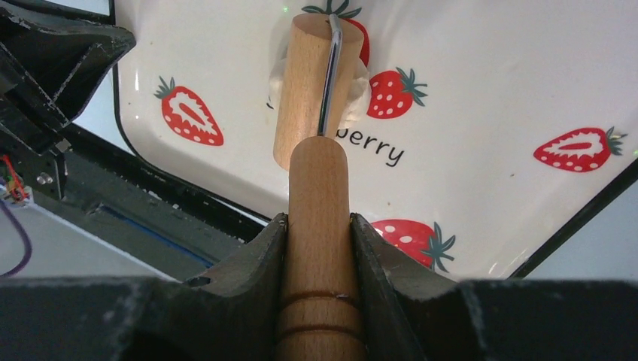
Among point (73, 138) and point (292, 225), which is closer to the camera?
point (292, 225)

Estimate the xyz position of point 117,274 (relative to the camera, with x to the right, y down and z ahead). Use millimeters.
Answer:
(-277, 126, 435)

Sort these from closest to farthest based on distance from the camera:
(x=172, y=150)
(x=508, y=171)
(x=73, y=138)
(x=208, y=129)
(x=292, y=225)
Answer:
(x=292, y=225)
(x=508, y=171)
(x=208, y=129)
(x=172, y=150)
(x=73, y=138)

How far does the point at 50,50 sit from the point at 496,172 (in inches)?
11.44

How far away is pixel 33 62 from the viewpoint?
0.593ft

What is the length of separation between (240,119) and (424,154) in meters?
0.145

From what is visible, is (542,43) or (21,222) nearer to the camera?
(542,43)

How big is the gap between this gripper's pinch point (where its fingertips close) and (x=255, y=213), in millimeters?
171

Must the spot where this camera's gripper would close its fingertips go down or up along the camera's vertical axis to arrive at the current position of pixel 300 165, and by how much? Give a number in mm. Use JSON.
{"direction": "up", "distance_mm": 24}

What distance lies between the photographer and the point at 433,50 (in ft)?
0.645

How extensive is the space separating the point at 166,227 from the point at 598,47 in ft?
1.278

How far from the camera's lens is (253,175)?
28.6 centimetres

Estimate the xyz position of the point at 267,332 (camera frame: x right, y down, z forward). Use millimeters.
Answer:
(-16, 43, 93)

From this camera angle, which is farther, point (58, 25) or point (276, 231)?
point (58, 25)

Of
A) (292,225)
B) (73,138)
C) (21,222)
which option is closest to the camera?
(292,225)

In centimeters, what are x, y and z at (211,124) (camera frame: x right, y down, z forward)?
(-9.2, -4.8, 26.9)

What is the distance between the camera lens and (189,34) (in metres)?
0.233

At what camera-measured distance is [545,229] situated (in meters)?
0.238

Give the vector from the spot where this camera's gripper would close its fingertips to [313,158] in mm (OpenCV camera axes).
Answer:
(-3, -28, -2)

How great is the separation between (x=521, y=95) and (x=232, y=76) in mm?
195

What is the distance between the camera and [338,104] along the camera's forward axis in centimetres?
19.4

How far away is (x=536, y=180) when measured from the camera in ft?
0.722

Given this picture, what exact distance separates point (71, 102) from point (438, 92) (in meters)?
0.241

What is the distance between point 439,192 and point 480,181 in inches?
1.17

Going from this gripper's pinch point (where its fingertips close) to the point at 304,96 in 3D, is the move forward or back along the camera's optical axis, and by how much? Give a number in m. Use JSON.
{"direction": "forward", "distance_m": 0.034}

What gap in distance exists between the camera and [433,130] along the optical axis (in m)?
0.222

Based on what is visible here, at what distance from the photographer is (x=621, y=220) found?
0.221 meters
